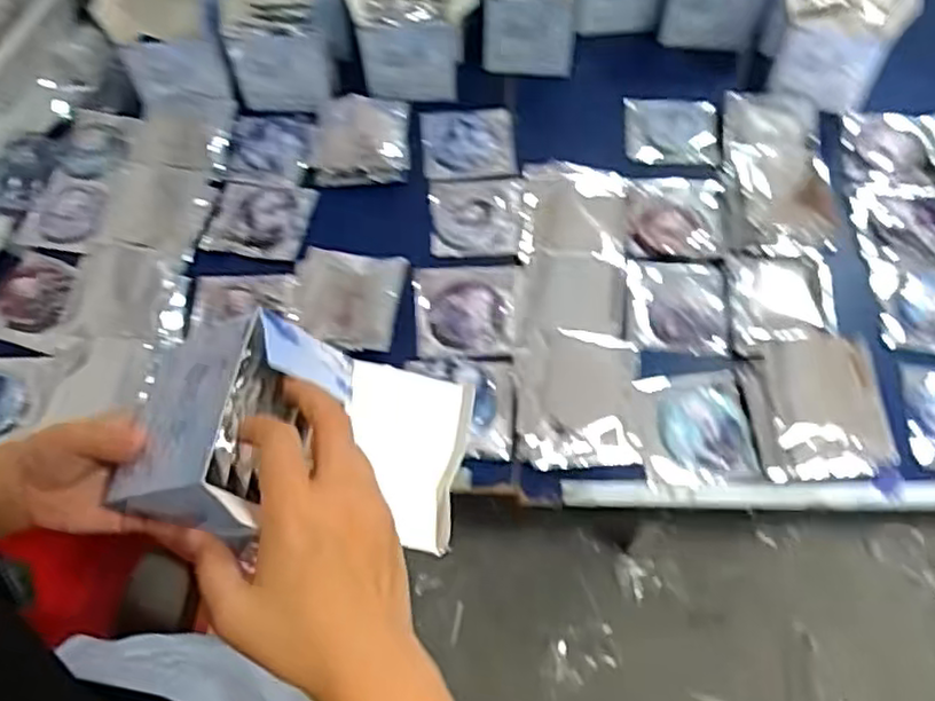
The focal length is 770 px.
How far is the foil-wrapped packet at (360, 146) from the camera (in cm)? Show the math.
Edges: (311, 143), (409, 143)
Real size ≈ 10.6 cm
Size in the image = 409 - 311 = 98 px
Distance from the camera = focal length × real size / size in the image = 770 × 10.6 / 98 = 83.3 cm
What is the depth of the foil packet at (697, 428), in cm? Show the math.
Edges: (692, 373), (709, 484)
Real size ≈ 9.6 cm
Size in the image = √((709 - 692)² + (484 - 373)²) = 112 px
Distance from the camera = focal length × real size / size in the image = 770 × 9.6 / 112 = 66.0 cm
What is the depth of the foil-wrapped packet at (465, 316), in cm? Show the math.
Edges: (415, 311), (514, 311)
Real size ≈ 9.3 cm
Size in the image = 514 - 415 = 99 px
Distance from the camera = focal length × real size / size in the image = 770 × 9.3 / 99 = 72.3 cm
